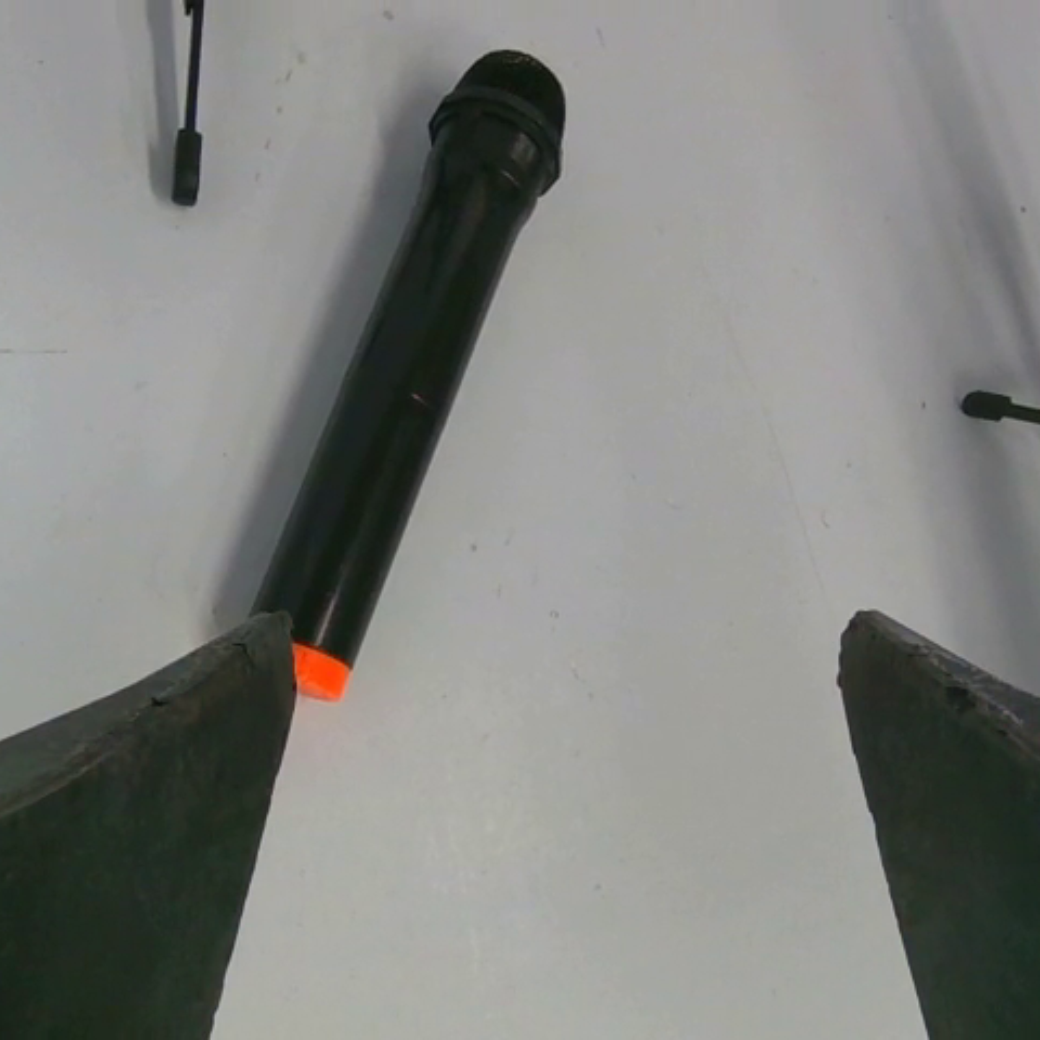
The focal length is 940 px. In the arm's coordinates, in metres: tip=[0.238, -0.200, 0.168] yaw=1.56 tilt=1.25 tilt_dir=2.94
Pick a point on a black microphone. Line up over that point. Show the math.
Black microphone: pixel (497, 128)
Going straight down, the gripper lands at: (312, 734)
Offset right in the picture ≈ 0.035 m
Offset up in the picture ≈ 0.205 m
Picture right, in the arm's axes = (cos(yaw), sin(yaw)) = (cos(1.56), sin(1.56)) = (0.011, 1.000)
Picture up, in the arm's axes = (-sin(yaw), cos(yaw)) = (-1.000, 0.011)
Move = offset right * picture right + offset up * picture up = 0.035 * (0.011, 1.000) + 0.205 * (-1.000, 0.011) = (-0.205, 0.037) m
Target = tip + move = (0.238, -0.200) + (-0.205, 0.037) = (0.033, -0.163) m
Distance to move = sqrt((-0.205)^2 + 0.037^2) = 0.208 m
Lined up to begin with (within 0.02 m)? 0.208 >= 0.02, so no
